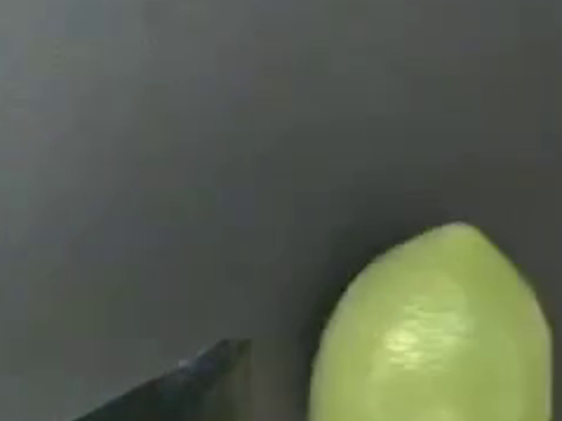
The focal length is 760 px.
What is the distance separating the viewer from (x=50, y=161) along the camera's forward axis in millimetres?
159

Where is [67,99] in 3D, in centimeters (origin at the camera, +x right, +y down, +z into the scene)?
(-4.1, -2.1, 15.8)

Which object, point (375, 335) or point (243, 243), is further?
point (243, 243)

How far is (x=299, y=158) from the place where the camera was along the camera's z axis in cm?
16.8

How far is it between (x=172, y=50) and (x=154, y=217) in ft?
0.112

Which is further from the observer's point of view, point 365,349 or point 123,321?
point 123,321

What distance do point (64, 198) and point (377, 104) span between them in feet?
0.222

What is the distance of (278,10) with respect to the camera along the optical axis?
16.3cm

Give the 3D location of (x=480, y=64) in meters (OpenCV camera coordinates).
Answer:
(0.046, -0.034, 0.173)

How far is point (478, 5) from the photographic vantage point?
171 millimetres

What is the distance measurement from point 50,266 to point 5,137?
26 millimetres

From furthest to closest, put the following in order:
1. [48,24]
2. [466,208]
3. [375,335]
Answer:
[466,208], [48,24], [375,335]

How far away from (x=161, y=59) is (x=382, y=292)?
0.214 feet

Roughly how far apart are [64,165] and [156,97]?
0.022 meters

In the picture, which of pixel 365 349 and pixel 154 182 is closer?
pixel 365 349

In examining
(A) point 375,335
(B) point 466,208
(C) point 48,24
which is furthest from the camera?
(B) point 466,208

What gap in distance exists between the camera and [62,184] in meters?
0.160

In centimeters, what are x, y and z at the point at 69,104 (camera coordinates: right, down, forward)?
(-4.0, -2.0, 15.9)

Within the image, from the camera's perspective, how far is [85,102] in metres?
0.159

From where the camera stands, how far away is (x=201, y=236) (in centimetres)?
16.6

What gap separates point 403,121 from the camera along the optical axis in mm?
171

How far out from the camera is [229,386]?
0.093 m

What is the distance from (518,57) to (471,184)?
0.104 feet
